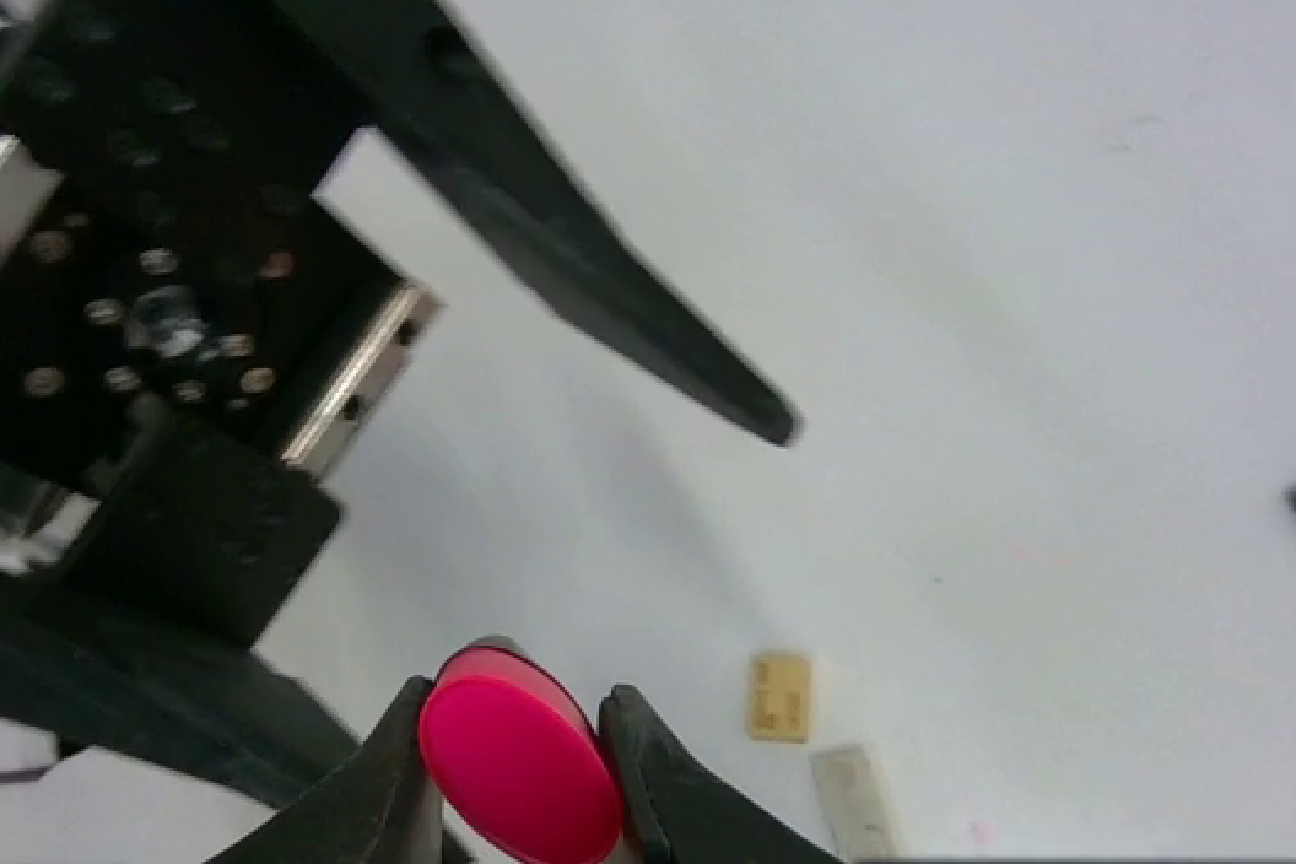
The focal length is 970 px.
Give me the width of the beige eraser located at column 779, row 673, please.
about 0.9 inches
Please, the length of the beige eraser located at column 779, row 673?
about 1.3 inches
